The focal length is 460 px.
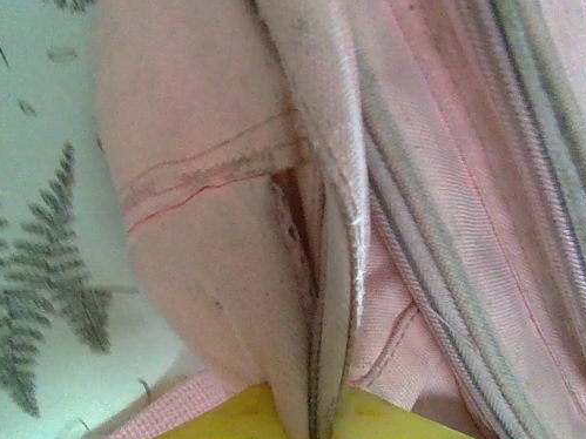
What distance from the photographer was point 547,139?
4.97 inches

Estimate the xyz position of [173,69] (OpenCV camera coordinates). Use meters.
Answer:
(-0.027, -0.034, 0.107)

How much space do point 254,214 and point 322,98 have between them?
1.10 inches

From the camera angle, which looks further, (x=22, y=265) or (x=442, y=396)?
(x=442, y=396)

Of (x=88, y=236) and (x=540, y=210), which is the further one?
(x=540, y=210)

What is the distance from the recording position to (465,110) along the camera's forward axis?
0.132 meters

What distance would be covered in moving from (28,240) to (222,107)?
0.052 m

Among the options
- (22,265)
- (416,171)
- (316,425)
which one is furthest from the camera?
(416,171)

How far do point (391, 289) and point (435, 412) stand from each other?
0.145 feet

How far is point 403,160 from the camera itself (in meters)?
0.124

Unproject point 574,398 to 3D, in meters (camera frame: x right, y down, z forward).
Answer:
(0.098, 0.062, 0.153)

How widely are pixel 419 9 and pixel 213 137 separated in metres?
0.068

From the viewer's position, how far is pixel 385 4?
0.410ft

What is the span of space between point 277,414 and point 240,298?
0.027m

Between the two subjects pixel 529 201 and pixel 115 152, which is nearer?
pixel 115 152

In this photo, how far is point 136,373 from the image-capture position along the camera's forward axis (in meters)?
0.113

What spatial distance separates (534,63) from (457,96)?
0.021 meters

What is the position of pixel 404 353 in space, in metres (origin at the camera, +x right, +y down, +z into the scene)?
(0.033, 0.040, 0.135)

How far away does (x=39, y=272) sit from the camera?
0.338ft

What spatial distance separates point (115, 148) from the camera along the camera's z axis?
10.9cm

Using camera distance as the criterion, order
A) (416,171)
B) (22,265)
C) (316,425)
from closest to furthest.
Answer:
(316,425) → (22,265) → (416,171)

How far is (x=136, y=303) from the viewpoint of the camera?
11.4cm

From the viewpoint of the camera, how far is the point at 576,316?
141mm
